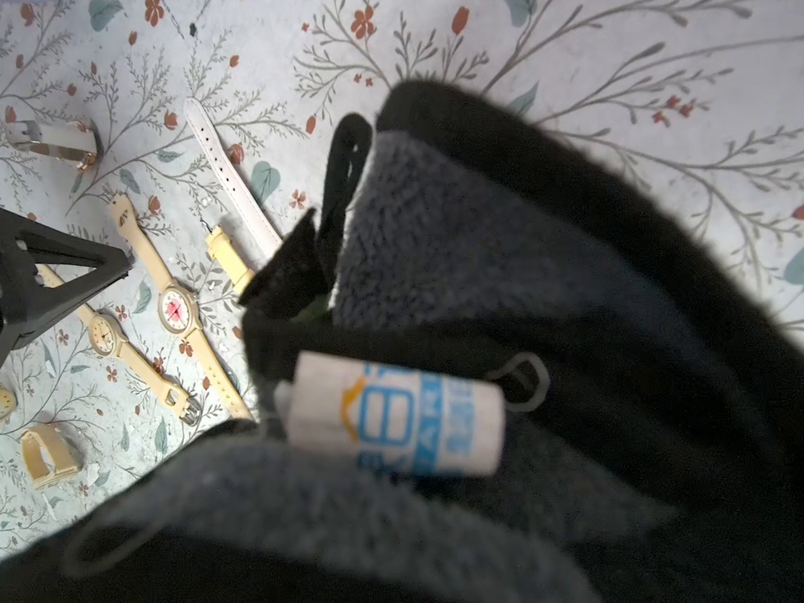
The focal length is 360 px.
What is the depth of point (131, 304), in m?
0.276
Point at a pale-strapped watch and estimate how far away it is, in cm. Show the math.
Location: (179, 306)
Edges: (123, 194), (220, 398)
Apparent span = √((220 − 123)² + (398 − 194)²) = 226 px
Actual span ≈ 15.4 cm
Depth = focal length × actual span / apparent span = 360 × 15.4 / 226 = 24.5 cm
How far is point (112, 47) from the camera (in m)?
0.240
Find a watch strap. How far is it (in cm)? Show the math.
Location: (121, 208)
Edges: (113, 196), (164, 288)
Apparent span = √((164 − 113)² + (288 − 196)²) = 105 px
Actual span ≈ 7.4 cm
Depth = focal length × actual span / apparent span = 360 × 7.4 / 105 = 25.4 cm
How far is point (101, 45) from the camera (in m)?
0.242
